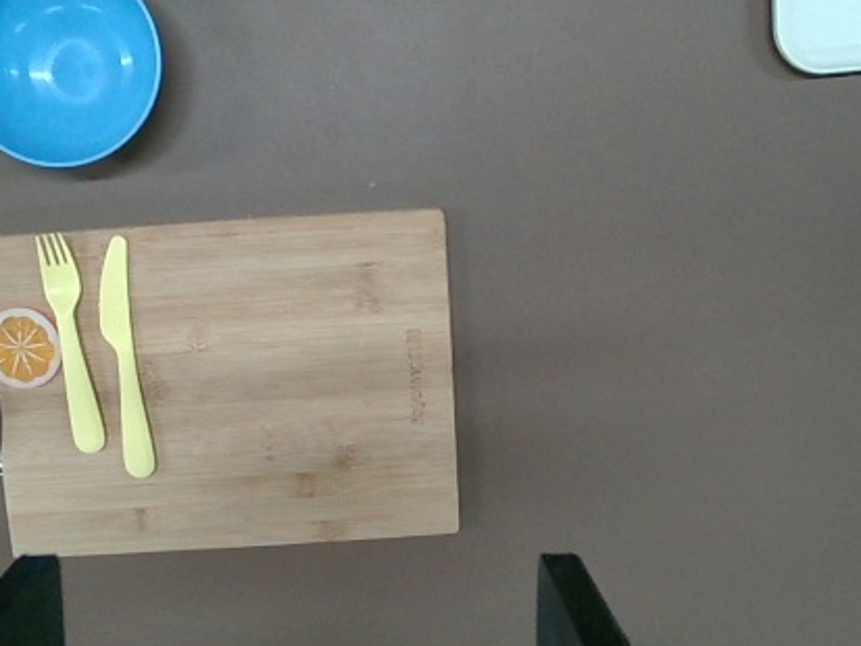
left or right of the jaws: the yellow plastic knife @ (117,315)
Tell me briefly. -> Confirmed: left.
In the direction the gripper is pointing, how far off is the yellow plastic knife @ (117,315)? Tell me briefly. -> 40 cm or so.
